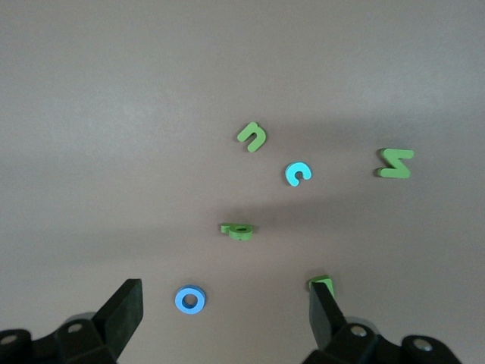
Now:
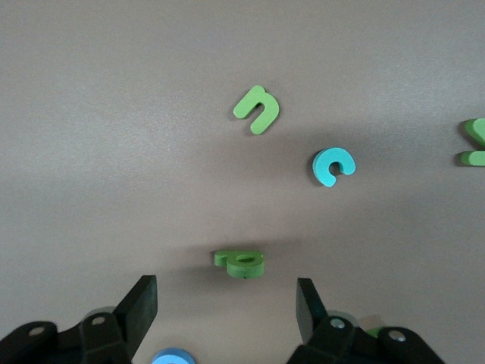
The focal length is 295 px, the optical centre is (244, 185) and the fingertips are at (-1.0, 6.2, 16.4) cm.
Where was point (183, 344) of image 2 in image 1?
[197, 282]
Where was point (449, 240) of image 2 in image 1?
[368, 222]
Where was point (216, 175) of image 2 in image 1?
[224, 175]
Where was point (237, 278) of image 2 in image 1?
[235, 239]
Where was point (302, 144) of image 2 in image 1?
[279, 159]
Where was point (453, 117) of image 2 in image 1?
[373, 147]
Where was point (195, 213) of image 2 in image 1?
[209, 198]
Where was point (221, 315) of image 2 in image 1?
[223, 263]
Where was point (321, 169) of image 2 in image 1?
[290, 175]
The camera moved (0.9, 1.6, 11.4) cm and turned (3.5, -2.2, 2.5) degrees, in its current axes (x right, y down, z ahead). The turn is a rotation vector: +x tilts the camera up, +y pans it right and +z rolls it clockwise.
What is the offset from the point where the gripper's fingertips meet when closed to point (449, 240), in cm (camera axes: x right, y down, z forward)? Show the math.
Same point in image 1: (368, 222)
Lens distortion: small
Corrected for the turn = (368, 222) rotated by (-3.5, 2.2, -2.5) degrees = (385, 235)
Shift in x = 385 - 449 = -64 px
Pixels from centre = 385 - 244 = 141 px
Depth = (focal length * move right - pixels from centre * move ahead) / shift = (295 * 0.9 - 141 * 11.4) / (-64) = (265.5 - 1607.4) / (-64) = -1341.9 / (-64) = 21.0 cm
Right of the camera: about 14.8 cm
Down from the camera: about 4.0 cm
Offset = (right, down, depth) - fingertips = (14.8, 4.0, 21.0) - (-1.0, 6.2, 16.4) = (15.8, -2.2, 4.6) cm
Between the fingers? no
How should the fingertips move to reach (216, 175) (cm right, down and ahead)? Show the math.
Same point in image 1: (224, 175)
Lens distortion: small
Corrected for the turn = (224, 175) rotated by (-3.5, 2.2, -2.5) degrees = (235, 194)
Shift in x = 235 - 216 = 19 px
Pixels from centre = 235 - 244 = -9 px
Depth = (focal length * move right - pixels from centre * move ahead) / shift = (295 * 0.9 - (-9) * 11.4) / 19 = (265.5 - (-102.6)) / 19 = 368.1 / 19 = 19.4 cm
Right of the camera = (x - centre x) * depth / focal length = (216 - 244) * 19.4 / 295 = -1.8 cm
Down from the camera = (y - centre y) * depth / focal length = (175 - 185) * 19.4 / 295 = -0.7 cm
Offset = (right, down, depth) - fingertips = (-1.8, -0.7, 19.4) - (-1.0, 6.2, 16.4) = (-0.8, -6.9, 3.0) cm
Between the fingers? no
